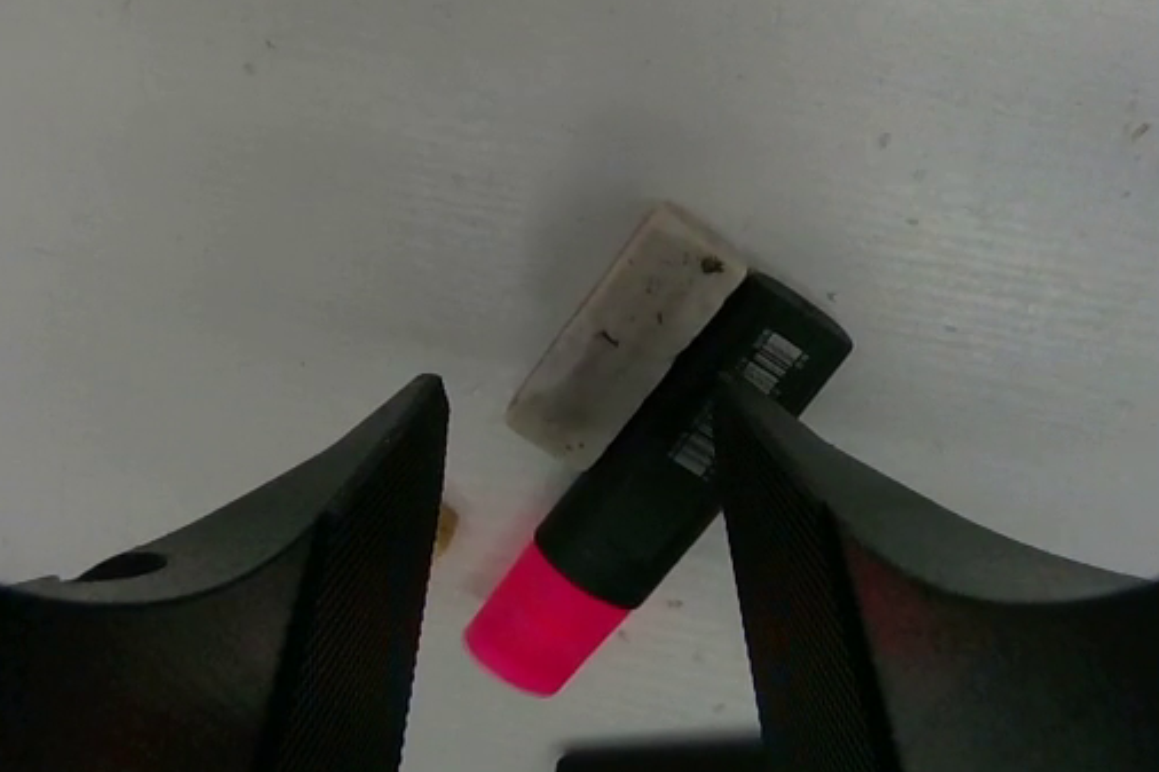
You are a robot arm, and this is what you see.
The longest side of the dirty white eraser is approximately 55 millimetres.
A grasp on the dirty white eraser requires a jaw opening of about 20 millimetres.
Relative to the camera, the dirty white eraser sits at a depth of 169 millimetres.
